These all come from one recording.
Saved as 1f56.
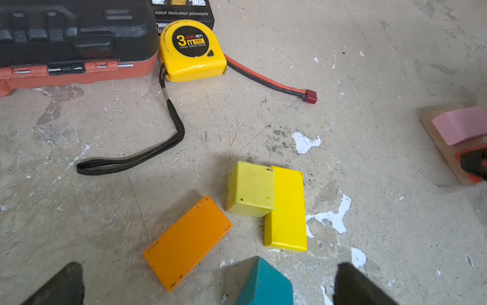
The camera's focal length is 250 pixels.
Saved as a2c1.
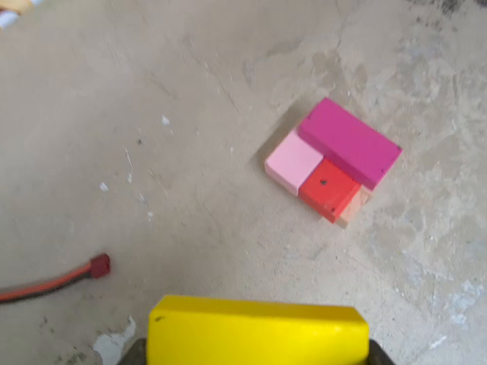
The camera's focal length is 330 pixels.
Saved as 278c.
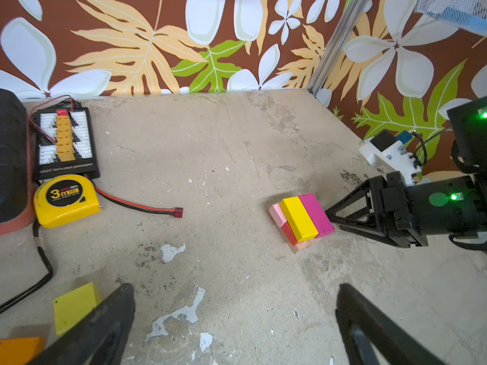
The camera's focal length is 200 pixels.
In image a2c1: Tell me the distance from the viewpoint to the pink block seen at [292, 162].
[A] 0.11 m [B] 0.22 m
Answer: [B]
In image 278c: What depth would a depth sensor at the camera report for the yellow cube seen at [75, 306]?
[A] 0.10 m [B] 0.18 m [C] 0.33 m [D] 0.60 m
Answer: [B]
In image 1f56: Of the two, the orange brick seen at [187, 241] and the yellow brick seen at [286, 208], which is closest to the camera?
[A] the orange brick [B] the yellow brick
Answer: [A]
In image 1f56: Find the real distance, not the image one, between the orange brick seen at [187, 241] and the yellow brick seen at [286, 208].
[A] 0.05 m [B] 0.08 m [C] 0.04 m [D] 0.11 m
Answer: [B]
